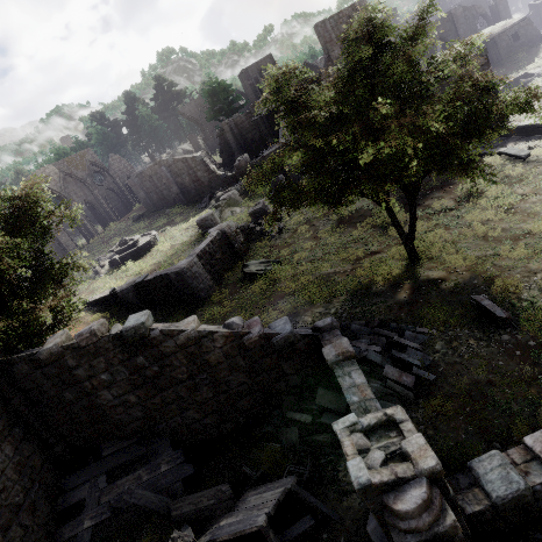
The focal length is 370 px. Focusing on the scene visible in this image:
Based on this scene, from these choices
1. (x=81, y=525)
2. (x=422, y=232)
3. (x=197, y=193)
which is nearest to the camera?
(x=81, y=525)

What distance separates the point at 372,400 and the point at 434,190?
15.7m

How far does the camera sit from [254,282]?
68.8 feet

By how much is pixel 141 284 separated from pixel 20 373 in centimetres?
1206

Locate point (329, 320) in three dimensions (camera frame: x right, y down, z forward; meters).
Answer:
(1.72, 1.44, 11.30)

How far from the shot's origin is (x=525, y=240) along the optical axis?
1499 centimetres

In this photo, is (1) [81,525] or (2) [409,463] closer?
(2) [409,463]

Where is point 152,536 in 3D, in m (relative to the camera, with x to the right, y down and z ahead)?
(-3.04, 6.75, 9.66)

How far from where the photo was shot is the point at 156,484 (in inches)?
426

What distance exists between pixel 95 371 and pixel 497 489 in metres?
9.88

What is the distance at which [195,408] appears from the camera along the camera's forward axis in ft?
37.6

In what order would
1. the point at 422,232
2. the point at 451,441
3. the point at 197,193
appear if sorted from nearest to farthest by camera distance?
the point at 451,441 → the point at 422,232 → the point at 197,193

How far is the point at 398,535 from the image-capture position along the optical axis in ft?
19.9

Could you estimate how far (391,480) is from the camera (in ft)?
20.2

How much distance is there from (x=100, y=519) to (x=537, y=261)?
1604cm

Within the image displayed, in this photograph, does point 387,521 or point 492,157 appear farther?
point 492,157

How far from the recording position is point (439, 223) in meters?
18.6

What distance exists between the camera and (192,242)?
30477 millimetres

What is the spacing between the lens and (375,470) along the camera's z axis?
6.30 metres

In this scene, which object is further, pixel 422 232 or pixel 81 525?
pixel 422 232

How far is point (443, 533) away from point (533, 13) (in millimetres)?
58393

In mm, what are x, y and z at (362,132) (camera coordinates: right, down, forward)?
(2804, -4349, 11528)

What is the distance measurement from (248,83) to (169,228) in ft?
127
